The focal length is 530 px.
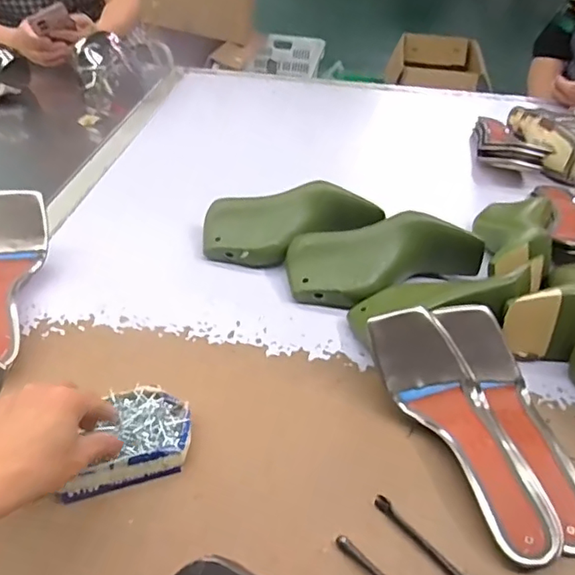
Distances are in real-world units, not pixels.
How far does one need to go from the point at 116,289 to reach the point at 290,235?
22.5cm

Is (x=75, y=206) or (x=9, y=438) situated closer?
(x=9, y=438)

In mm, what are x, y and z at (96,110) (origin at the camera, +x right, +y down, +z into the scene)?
(-384, -354, 1051)

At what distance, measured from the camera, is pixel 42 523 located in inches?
15.47

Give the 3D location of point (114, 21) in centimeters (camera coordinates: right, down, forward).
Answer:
(-44.9, -68.7, 137.6)

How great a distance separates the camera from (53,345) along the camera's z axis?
55.1 cm

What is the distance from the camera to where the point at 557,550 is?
1.295ft

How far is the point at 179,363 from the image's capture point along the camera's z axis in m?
0.542

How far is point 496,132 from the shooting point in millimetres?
1017

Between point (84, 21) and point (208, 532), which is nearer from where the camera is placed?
point (208, 532)

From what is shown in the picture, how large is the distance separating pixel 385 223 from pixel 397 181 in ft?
1.372

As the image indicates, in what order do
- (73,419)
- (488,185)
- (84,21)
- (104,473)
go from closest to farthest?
(73,419)
(104,473)
(488,185)
(84,21)

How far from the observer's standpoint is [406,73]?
2.507 meters

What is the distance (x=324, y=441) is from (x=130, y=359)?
21.7 cm

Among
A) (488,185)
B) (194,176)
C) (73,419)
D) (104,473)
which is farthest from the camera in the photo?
(488,185)

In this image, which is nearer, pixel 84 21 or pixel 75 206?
pixel 75 206

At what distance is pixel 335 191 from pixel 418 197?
1.255 ft

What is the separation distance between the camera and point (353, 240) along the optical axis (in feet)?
2.084

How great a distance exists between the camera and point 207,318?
1.966ft

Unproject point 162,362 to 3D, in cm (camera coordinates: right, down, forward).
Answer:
(-13.1, 7.9, 54.0)

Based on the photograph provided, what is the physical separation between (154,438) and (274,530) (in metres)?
0.127

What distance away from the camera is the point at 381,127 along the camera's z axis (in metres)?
1.118

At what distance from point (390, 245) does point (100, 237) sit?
38.2 centimetres
